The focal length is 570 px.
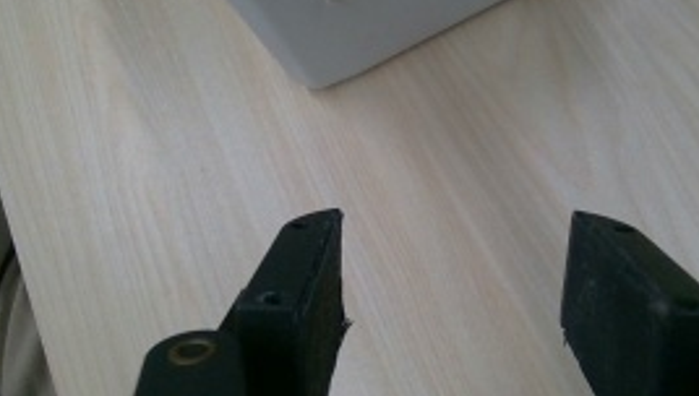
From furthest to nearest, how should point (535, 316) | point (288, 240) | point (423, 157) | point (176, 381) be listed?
point (423, 157), point (535, 316), point (288, 240), point (176, 381)

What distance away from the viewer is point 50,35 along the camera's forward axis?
0.962 ft

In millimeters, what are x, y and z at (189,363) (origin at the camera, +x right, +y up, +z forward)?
(-19, -20, 68)

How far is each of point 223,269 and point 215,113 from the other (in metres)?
0.072

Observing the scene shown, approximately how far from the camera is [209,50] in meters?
0.273

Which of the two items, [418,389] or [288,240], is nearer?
[288,240]

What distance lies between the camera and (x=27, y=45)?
29.4cm

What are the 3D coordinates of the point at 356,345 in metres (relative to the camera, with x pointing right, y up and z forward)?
(0.003, -0.059, 0.227)

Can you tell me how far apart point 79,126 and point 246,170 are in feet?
0.285

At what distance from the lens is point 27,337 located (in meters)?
0.350

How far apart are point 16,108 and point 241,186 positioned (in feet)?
0.406

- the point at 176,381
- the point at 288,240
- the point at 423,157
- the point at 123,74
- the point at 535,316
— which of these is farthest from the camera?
the point at 123,74

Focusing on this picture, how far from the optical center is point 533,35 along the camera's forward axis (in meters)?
0.242

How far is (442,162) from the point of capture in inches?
9.35

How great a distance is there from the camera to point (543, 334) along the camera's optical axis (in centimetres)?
21.3

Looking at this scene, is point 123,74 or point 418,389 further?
point 123,74

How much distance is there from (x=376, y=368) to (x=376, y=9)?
0.138 meters

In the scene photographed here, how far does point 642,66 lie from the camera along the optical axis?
0.229 metres

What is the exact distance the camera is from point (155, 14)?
283mm

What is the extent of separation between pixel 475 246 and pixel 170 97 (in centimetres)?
15.6

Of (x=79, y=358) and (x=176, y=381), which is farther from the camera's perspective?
(x=79, y=358)

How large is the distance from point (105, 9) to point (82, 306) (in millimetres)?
145

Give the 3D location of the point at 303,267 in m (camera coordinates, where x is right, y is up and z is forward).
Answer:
(-0.006, -0.010, 0.084)
